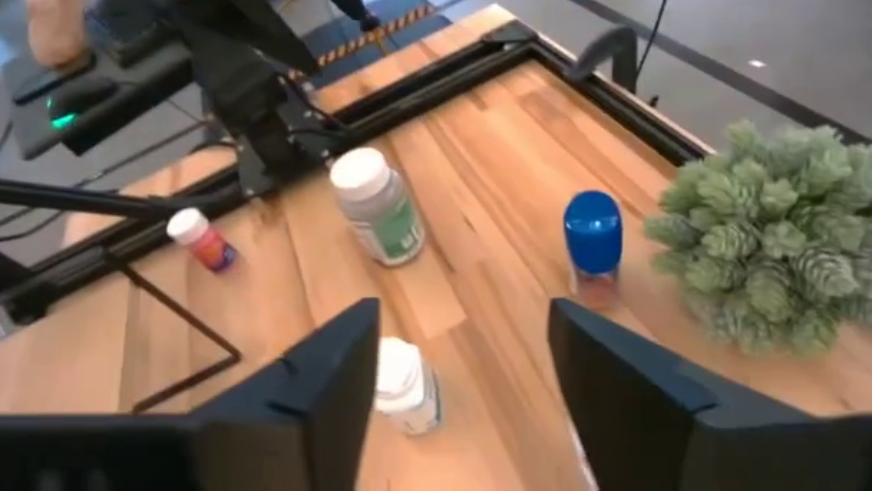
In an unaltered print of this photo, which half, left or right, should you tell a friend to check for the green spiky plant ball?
right
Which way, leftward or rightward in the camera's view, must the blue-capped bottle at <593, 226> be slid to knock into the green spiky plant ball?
rightward
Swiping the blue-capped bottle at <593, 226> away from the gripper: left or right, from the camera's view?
right
